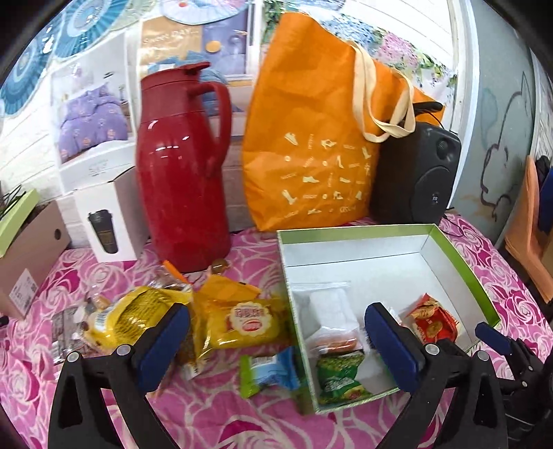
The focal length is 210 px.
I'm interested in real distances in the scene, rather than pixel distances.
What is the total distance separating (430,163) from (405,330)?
30.0cm

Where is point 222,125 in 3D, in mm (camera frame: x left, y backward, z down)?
(62, -208, -132)

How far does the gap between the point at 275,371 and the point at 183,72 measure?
0.341 meters

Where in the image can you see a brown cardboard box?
[27, 255]

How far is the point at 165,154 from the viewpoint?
0.221 metres

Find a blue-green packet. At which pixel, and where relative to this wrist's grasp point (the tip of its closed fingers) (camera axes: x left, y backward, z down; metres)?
(270, 372), offset (0.007, -0.038, 0.084)

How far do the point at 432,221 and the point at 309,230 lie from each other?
0.806 ft

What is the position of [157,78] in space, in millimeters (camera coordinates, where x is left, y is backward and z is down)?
(146, -168, -198)

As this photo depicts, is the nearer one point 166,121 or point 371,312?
point 371,312

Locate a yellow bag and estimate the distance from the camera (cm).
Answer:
[138,311], 15.5 cm

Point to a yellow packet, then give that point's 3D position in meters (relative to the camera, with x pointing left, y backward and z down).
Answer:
(249, 321), at (0.027, -0.193, 0.076)

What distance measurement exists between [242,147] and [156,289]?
0.194 m

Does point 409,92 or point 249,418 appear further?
point 409,92

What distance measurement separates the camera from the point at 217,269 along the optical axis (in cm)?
29.4

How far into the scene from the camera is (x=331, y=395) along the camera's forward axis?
0.498 feet

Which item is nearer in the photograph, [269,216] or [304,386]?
[304,386]

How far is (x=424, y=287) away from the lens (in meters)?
0.281

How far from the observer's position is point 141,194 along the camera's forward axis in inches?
9.87

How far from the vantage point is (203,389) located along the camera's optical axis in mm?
170

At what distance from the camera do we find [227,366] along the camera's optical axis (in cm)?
19.4

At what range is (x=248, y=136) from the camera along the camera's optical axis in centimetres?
23.4

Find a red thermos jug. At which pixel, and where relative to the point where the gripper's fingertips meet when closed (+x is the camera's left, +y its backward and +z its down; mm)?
(183, 172), offset (119, -109, -123)

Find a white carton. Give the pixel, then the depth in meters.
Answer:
[110,221], 0.264 meters
